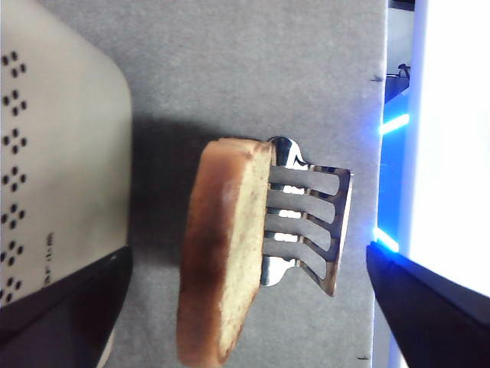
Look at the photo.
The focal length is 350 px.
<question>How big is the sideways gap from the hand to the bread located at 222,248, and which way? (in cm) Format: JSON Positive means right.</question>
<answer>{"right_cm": -1}</answer>
